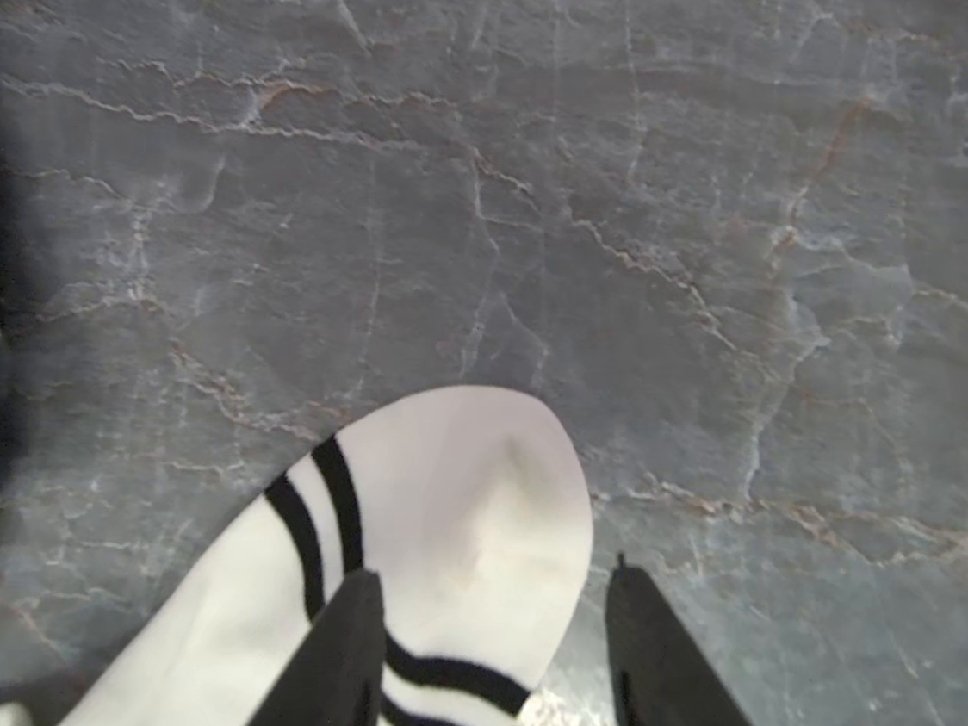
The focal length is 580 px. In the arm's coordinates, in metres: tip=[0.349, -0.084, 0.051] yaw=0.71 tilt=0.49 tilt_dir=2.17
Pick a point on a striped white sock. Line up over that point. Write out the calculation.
Striped white sock: at (456, 501)
Going straight down, the gripper lands at: (474, 517)
Gap right in the image ≈ -0.004 m
Gap up in the image ≈ 0.003 m
Image right, in the arm's axes = (cos(yaw), sin(yaw)) = (cos(0.71), sin(0.71)) = (0.758, 0.652)
Image up, in the arm's axes = (-sin(yaw), cos(yaw)) = (-0.652, 0.758)
Move = gap right × image right + gap up × image up = -0.004 × (0.758, 0.652) + 0.003 × (-0.652, 0.758) = (-0.005, 0.000) m
Target = tip + move = (0.349, -0.084) + (-0.005, 0.000) = (0.344, -0.084) m
Distance to move = √((-0.005)² + 0.000²) = 0.005 m
Lined up to begin with (within 0.02 m)? 0.005 < 0.02, so yes
